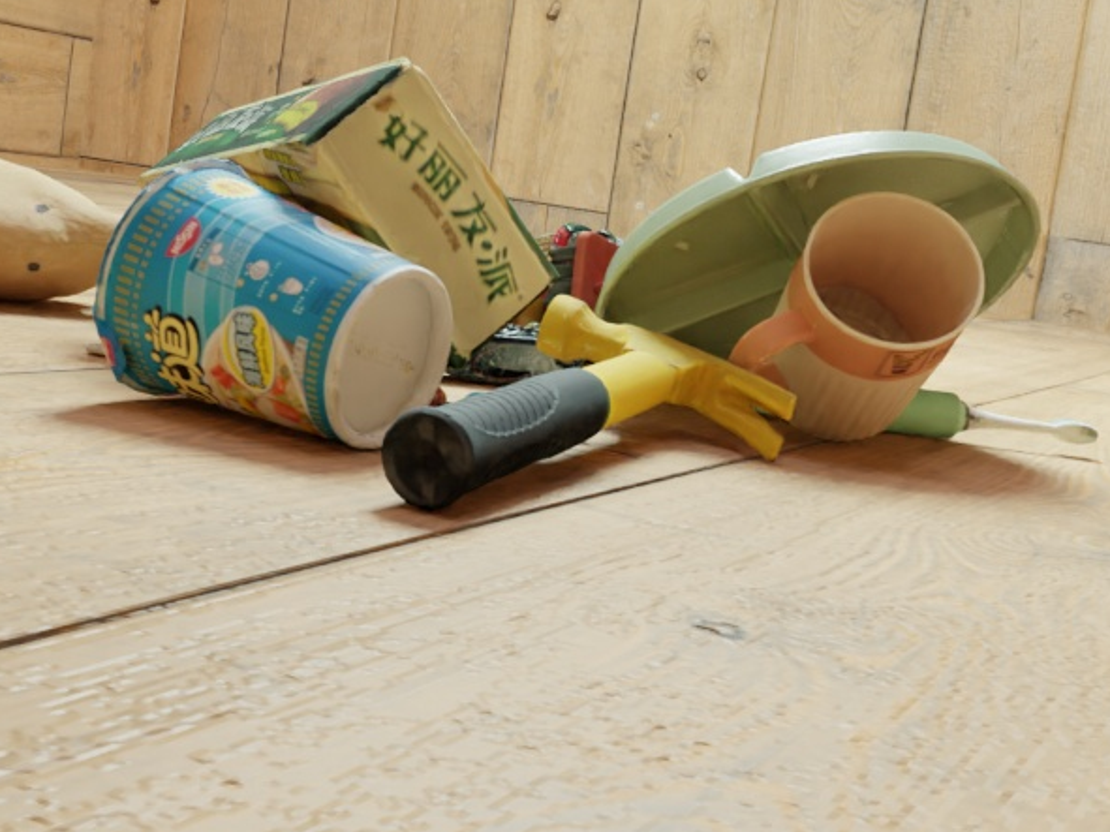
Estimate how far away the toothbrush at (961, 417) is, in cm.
92.1
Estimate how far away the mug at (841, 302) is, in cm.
81.7
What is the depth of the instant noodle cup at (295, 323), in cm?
65.5
